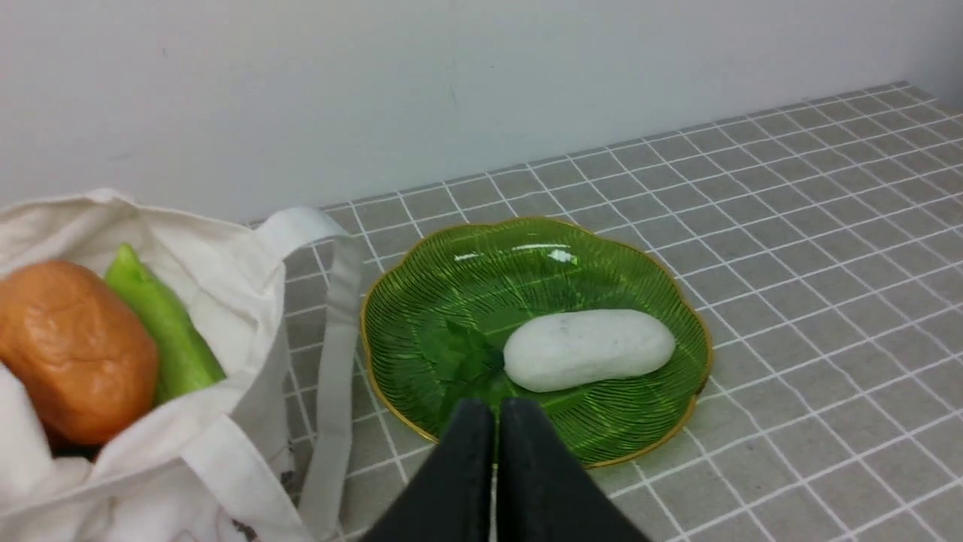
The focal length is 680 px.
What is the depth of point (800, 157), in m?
0.631
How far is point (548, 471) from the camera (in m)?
0.089
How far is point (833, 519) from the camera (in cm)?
36.8
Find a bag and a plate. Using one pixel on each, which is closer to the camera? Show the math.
Bag: at (178, 484), depth ≈ 29.2 cm
Plate: at (490, 275), depth ≈ 51.4 cm
Comparison: 29.2 < 51.4
Answer: bag
